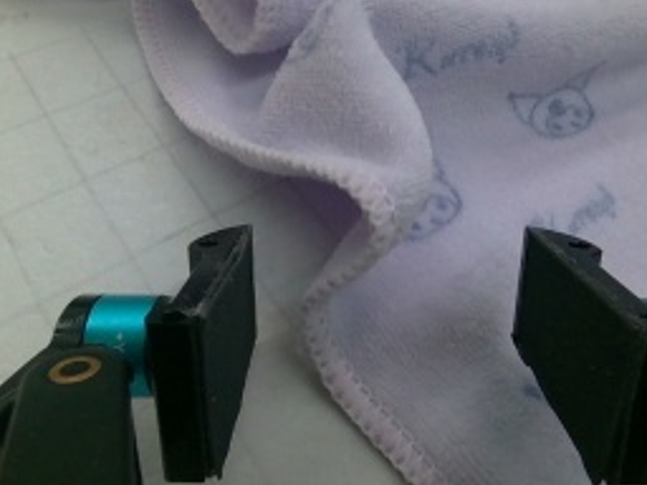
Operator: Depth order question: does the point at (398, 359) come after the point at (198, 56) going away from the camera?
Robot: No.
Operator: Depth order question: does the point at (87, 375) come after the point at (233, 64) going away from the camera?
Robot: No.
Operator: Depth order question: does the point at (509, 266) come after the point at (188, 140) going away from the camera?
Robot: No.
